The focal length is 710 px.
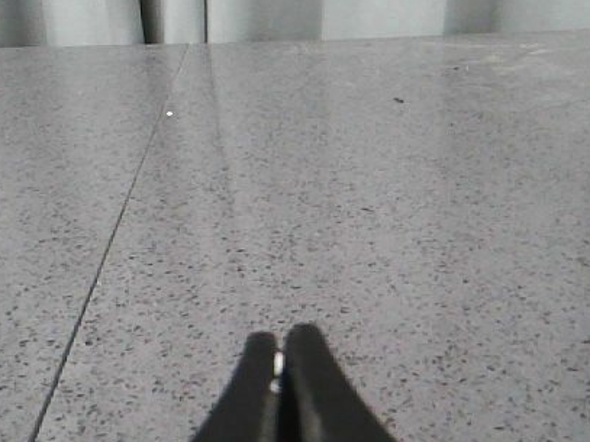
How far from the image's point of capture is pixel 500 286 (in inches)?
11.56

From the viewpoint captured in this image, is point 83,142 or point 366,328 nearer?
point 366,328

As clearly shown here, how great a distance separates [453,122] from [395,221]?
148 mm

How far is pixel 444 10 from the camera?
671 mm

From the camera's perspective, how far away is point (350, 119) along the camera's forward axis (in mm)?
476

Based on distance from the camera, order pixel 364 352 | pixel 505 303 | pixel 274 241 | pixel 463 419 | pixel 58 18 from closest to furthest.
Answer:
pixel 463 419, pixel 364 352, pixel 505 303, pixel 274 241, pixel 58 18

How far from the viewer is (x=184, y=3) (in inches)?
25.75

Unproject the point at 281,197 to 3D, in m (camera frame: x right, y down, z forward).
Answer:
(-0.007, -0.012, 0.369)

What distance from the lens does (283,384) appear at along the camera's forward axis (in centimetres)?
9.5

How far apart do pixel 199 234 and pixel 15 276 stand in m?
0.082

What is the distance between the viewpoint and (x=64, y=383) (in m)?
0.245

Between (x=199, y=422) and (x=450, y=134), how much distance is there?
11.03 inches

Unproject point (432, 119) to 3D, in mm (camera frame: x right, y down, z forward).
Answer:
(91, -67, 473)

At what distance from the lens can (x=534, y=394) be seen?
0.779 feet

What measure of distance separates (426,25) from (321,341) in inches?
24.46

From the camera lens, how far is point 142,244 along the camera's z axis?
0.328 metres

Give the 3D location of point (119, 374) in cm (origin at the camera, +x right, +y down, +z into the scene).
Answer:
(-6.1, 5.3, 24.8)

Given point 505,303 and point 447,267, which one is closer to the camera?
point 505,303

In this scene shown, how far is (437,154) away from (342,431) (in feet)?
1.151

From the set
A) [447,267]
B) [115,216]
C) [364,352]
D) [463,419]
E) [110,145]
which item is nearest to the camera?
[463,419]

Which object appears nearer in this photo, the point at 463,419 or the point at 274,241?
the point at 463,419

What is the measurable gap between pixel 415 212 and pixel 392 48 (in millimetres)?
322

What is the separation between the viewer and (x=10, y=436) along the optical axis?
0.223 metres
